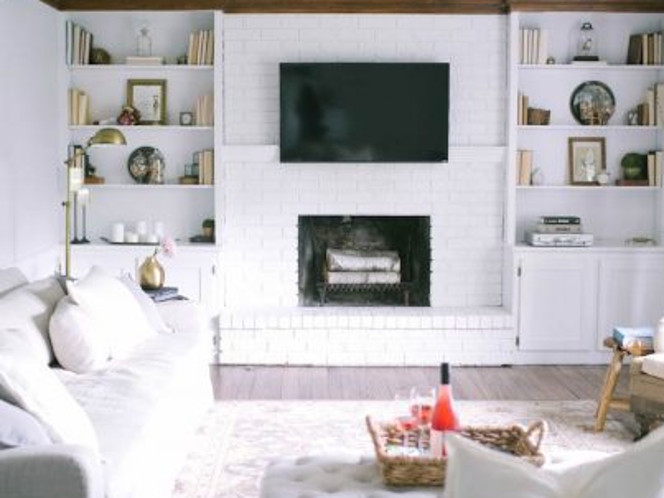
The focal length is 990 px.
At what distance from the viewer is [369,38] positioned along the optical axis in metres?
7.17

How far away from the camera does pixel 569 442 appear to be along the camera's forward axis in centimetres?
514

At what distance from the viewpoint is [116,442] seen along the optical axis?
3501mm

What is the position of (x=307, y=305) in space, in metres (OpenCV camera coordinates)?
(-0.19, 0.42, 7.39)

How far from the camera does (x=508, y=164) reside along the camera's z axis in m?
7.19

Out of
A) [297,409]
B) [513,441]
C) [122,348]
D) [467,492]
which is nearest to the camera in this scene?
[467,492]

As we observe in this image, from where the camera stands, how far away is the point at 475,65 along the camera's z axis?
23.7 feet

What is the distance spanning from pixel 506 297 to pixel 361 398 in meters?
1.67

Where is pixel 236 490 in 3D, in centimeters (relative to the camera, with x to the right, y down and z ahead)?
(-42, 107, 436)

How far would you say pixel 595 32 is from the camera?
7294 mm

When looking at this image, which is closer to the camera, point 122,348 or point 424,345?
point 122,348

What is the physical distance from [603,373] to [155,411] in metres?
3.89

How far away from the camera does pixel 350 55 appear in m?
7.18

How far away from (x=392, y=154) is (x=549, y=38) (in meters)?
1.46

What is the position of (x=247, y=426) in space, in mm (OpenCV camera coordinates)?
(-461, 970, 5413)

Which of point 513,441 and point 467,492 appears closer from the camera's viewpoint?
point 467,492

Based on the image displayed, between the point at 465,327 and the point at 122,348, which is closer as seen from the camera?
the point at 122,348

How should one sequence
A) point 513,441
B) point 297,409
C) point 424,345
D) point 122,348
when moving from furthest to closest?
point 424,345 > point 297,409 > point 122,348 > point 513,441

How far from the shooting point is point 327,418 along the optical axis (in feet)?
18.4

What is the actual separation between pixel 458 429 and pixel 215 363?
3775 mm

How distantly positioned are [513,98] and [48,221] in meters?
3.40

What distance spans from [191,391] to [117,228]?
2483 millimetres

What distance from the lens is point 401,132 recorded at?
23.4 feet
